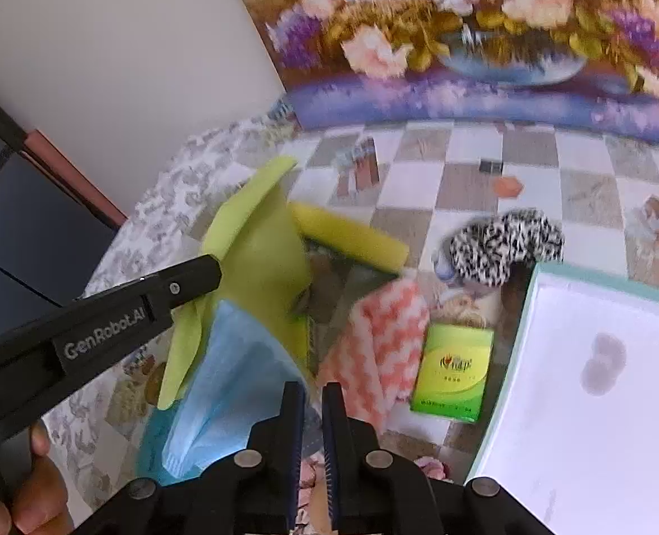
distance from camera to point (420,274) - 28.5cm
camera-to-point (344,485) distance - 6.8cm
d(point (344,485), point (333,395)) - 4.0cm
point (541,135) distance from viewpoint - 30.7cm
